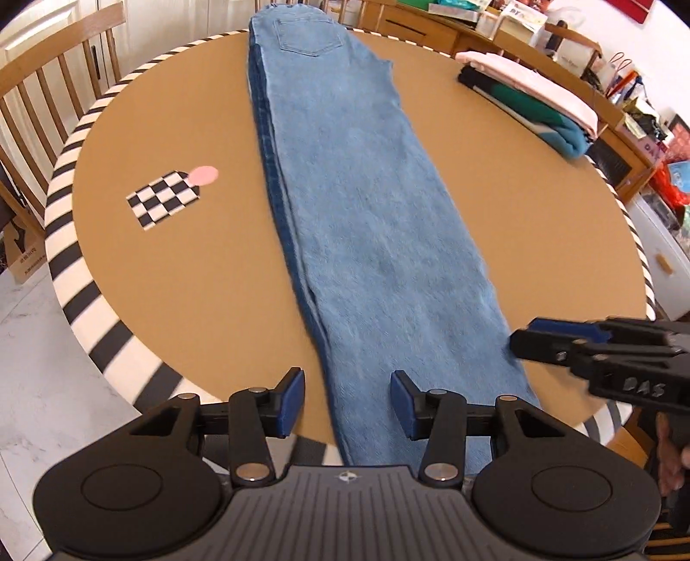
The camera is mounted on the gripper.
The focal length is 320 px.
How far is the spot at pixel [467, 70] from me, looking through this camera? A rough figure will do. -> About 502 mm
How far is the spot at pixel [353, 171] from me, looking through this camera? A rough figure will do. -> About 275 mm
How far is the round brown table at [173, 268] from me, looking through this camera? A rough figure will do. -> About 213 mm
